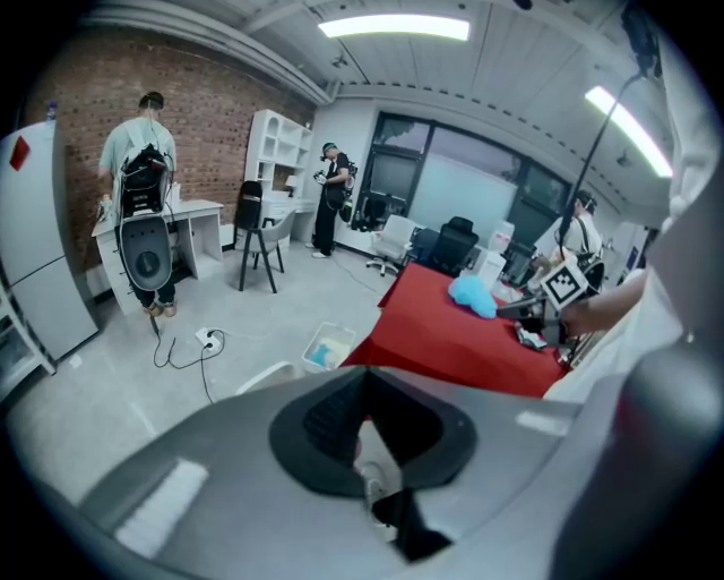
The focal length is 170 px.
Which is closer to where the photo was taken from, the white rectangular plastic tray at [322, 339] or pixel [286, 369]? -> Should be pixel [286, 369].
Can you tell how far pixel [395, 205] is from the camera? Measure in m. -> That's 2.878 metres.
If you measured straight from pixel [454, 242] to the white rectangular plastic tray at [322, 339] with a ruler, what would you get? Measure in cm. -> My estimate is 190.7 centimetres.
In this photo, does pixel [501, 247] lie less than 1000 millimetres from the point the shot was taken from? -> no
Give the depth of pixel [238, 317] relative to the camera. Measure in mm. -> 1180 millimetres from the camera.
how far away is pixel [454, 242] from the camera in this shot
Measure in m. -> About 2.010 metres.
